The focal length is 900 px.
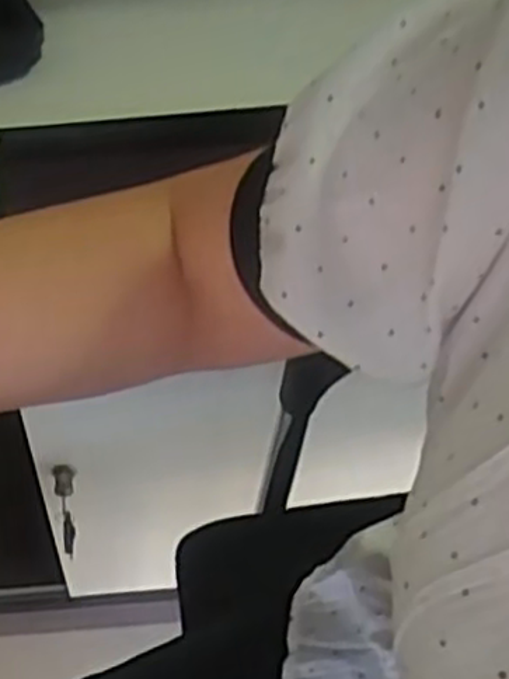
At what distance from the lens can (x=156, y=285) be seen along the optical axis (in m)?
0.38

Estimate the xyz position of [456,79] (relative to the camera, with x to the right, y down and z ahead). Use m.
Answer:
(0.066, -0.087, 0.306)

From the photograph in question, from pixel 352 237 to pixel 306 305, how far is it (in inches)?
1.22

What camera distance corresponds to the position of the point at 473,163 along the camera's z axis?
0.917 ft

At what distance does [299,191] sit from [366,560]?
0.28 metres

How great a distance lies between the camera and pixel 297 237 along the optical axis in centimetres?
32.5

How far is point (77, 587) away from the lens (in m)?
1.00

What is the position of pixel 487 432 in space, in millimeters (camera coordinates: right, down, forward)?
(72, 29, 300)

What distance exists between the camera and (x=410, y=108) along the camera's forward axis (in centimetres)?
32.1

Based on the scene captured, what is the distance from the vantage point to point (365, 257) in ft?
1.11

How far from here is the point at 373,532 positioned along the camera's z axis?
0.58m

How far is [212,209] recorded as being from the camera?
0.39 metres

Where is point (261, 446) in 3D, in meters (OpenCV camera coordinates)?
(0.004, 0.098, 0.849)

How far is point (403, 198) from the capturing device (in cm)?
32.4
